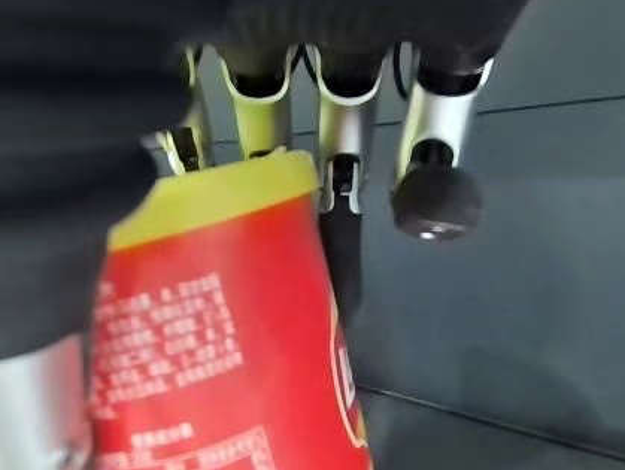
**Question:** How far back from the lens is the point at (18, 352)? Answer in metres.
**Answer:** It's roughly 0.06 metres from the lens.

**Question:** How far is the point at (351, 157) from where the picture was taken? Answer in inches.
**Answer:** Maybe 6 inches.

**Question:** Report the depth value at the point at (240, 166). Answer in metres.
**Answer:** 0.09 metres from the camera.

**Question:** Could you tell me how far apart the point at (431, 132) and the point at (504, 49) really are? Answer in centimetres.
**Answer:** approx 17 centimetres

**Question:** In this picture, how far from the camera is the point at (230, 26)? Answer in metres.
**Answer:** The camera is 0.06 metres from the point at (230, 26).

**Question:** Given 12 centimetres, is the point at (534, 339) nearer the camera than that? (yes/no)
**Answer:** No

